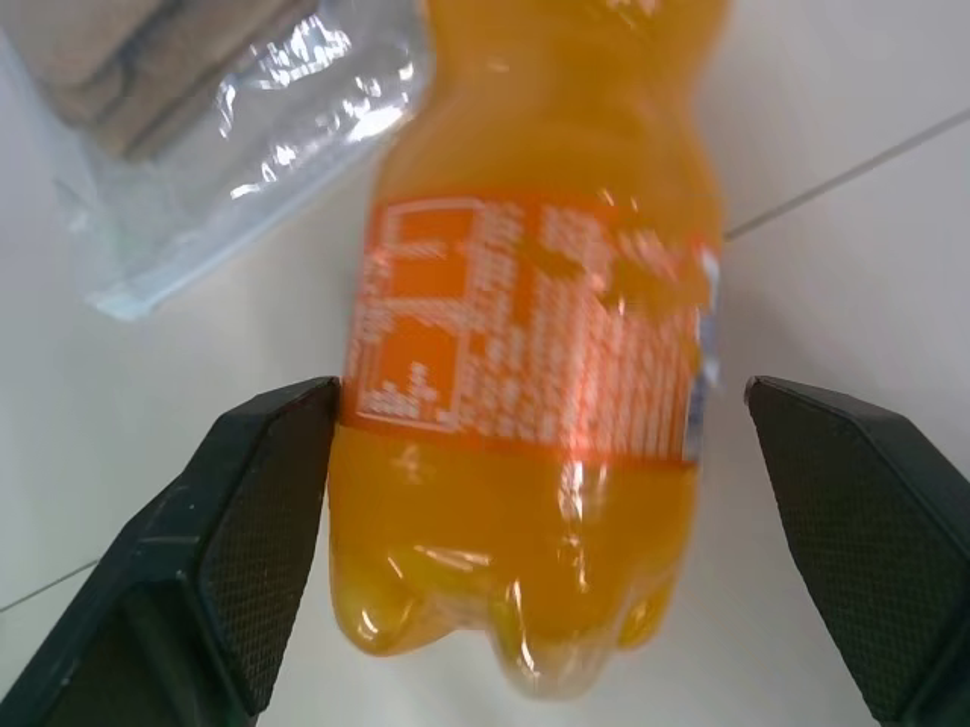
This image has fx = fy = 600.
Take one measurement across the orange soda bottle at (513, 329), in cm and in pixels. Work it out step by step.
Actual size ≈ 5.5 cm
Endpoints: (355, 304), (715, 362)
Apparent size = sqrt((715 - 355)^2 + (362 - 304)^2) = 365 px
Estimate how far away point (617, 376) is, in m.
0.078
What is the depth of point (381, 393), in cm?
8.3
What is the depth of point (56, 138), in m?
0.170
